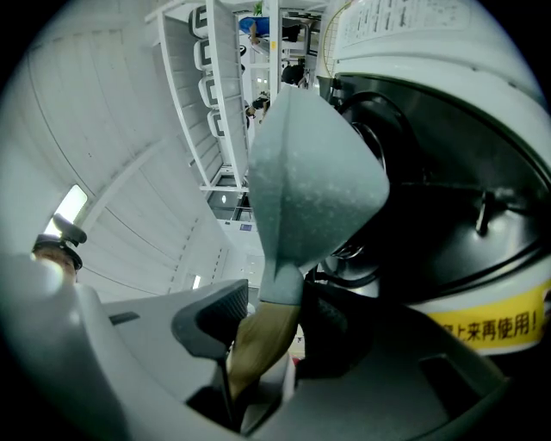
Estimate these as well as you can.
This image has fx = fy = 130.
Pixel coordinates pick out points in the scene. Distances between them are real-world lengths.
Question: I'm wondering how far the spot at pixel 360,198 is from the spot at pixel 173,208.
Answer: 2.80 m

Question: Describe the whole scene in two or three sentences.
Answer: A gripper holds a grey spatula-like tool by its tan, wood-coloured handle, in a bright room with white panelled surfaces. To the right is a large white appliance with a round, glossy black interior and a yellow label with black writing. A white rack and some cluttered items can be seen in the background at the top.

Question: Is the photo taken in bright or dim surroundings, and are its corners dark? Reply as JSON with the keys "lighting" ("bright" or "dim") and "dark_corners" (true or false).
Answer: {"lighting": "bright", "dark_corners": true}

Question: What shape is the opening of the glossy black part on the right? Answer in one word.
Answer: Round

